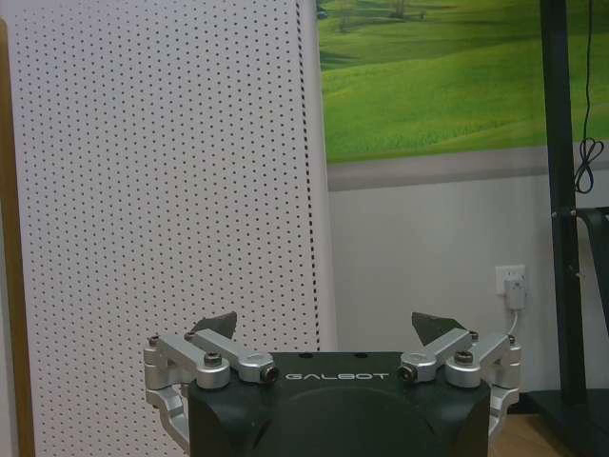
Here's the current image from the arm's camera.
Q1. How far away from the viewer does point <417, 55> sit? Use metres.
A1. 1.089

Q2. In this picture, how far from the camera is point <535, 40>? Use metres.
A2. 1.053

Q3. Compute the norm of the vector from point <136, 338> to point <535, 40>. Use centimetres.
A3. 126.1

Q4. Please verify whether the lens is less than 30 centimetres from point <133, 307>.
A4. no

